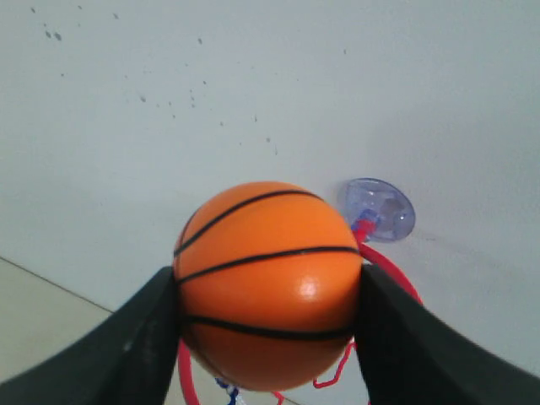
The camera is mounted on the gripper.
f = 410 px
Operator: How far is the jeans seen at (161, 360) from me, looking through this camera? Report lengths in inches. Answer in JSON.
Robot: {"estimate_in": null}
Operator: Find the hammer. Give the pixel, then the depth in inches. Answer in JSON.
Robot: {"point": null, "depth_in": null}
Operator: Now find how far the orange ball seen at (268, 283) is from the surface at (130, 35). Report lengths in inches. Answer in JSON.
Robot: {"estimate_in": 7.7}
